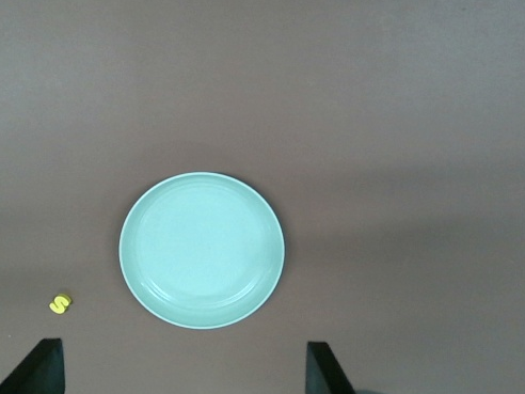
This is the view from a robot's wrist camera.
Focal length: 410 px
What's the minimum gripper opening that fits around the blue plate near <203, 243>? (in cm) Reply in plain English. In reality, the blue plate near <203, 243> is 19.6 centimeters wide.
